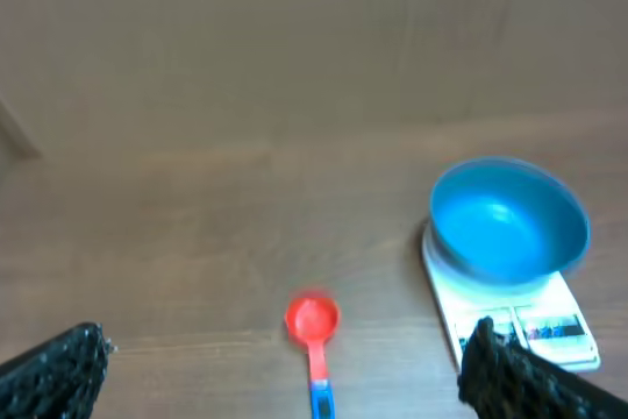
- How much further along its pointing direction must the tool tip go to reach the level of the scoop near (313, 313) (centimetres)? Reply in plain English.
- Roughly 30.0 cm.
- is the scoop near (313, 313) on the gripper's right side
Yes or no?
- yes
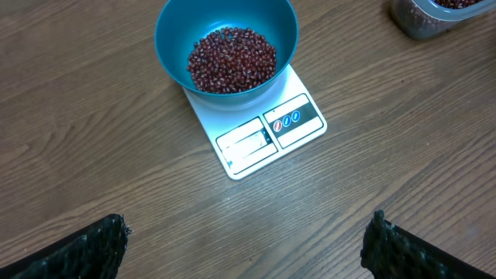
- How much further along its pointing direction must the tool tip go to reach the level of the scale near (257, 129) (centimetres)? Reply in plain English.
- Roughly 24.5 cm.
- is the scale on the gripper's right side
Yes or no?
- yes
